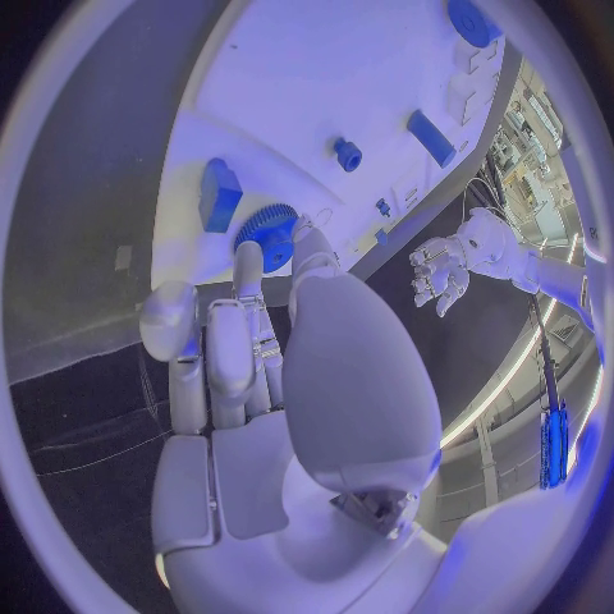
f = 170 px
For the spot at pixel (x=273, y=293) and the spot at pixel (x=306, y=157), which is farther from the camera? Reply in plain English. The spot at pixel (x=273, y=293) is further.
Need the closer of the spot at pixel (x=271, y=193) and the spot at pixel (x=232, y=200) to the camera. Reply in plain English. I'd say the spot at pixel (x=232, y=200).
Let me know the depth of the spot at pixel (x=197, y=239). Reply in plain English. It's 104 millimeters away.
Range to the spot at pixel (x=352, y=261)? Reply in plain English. I'd say 367 millimeters.
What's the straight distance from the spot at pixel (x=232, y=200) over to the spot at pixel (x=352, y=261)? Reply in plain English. roughly 336 millimeters
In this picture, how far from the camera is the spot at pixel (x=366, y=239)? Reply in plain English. Looks like 298 millimeters.
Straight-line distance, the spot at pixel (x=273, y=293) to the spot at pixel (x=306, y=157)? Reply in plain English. I get 203 millimeters.
